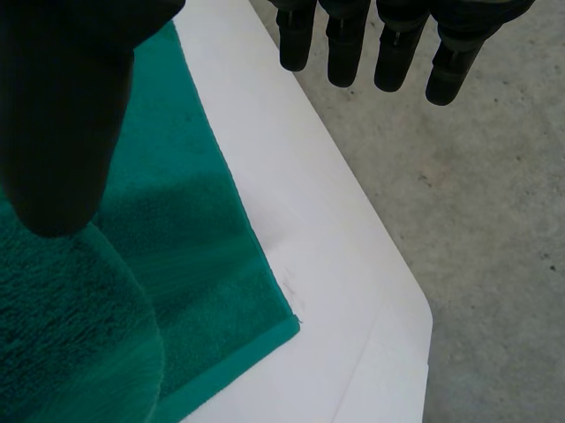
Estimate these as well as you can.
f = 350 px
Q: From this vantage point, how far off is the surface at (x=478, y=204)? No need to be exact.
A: 60 centimeters
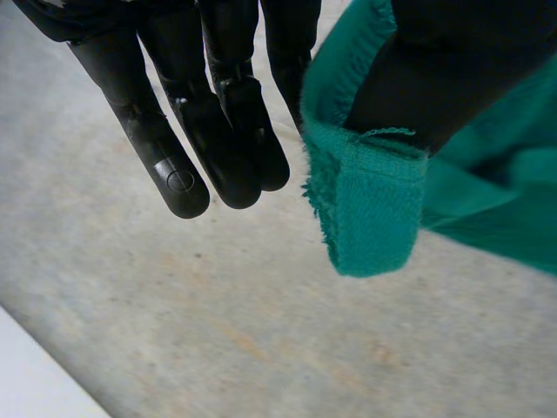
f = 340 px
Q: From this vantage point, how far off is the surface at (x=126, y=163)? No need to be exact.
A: 59 centimeters
